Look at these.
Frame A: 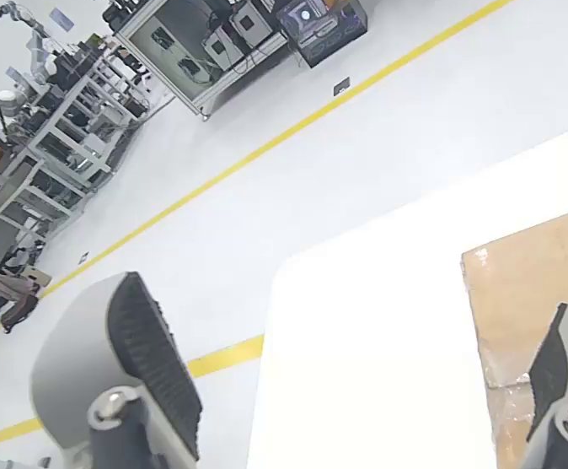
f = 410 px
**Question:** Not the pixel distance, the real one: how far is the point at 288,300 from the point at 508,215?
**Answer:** approximately 0.37 m

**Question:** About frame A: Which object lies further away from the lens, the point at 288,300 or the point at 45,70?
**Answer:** the point at 45,70

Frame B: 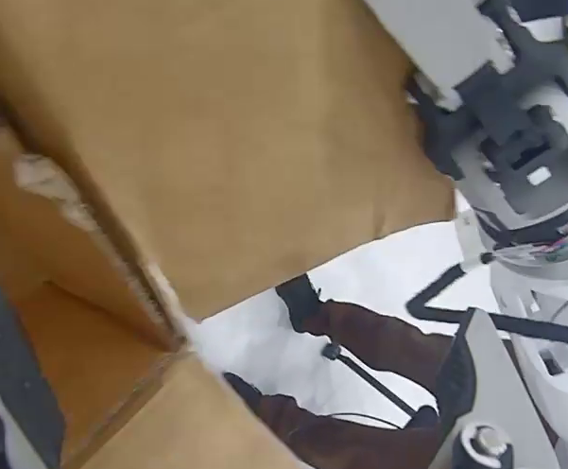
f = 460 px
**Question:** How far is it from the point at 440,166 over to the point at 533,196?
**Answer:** approximately 0.04 m

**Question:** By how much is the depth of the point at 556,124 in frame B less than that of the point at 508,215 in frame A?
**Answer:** 0.33 m

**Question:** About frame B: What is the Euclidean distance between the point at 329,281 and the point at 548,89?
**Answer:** approximately 1.31 m

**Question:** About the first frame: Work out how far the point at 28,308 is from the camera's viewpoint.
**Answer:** approximately 3.95 m

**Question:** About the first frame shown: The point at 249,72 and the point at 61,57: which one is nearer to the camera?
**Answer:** the point at 249,72

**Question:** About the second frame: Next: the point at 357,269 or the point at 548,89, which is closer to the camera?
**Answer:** the point at 548,89

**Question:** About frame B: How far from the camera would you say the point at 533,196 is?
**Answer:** approximately 0.17 m

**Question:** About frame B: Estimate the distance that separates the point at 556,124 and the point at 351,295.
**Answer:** approximately 1.39 m

